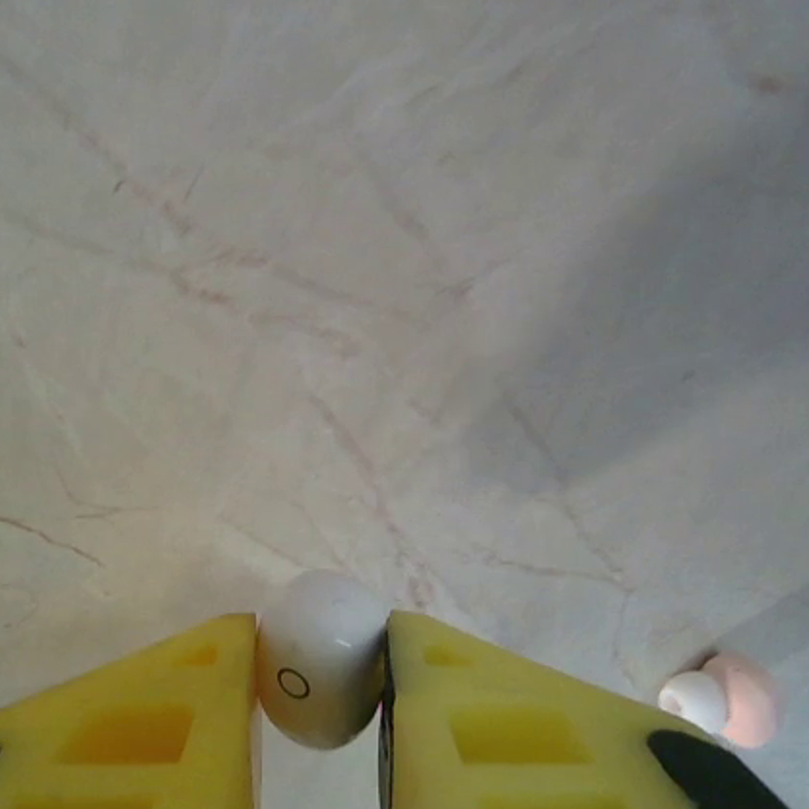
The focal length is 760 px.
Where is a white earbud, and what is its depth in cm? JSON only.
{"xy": [323, 633], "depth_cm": 8.1}
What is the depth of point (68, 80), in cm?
7.4
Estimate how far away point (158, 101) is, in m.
0.08
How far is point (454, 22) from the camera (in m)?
0.09
